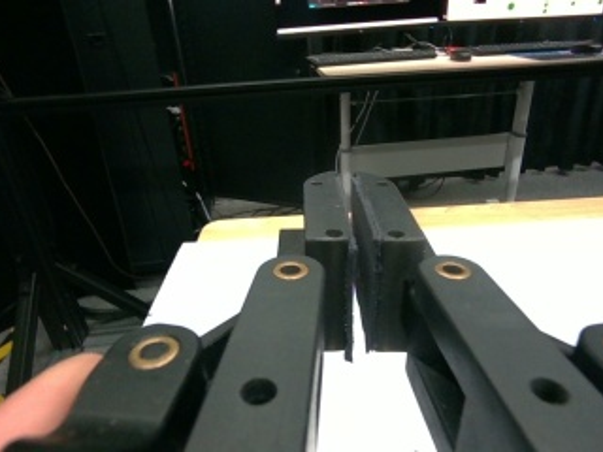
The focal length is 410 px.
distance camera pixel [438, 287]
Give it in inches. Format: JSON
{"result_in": 2.7}
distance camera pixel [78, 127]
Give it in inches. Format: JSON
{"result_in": 50.5}
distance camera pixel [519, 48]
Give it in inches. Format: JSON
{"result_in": 55.7}
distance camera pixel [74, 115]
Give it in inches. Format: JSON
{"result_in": 49.8}
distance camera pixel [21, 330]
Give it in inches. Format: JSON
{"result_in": 48.1}
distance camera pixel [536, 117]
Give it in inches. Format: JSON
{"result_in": 96.9}
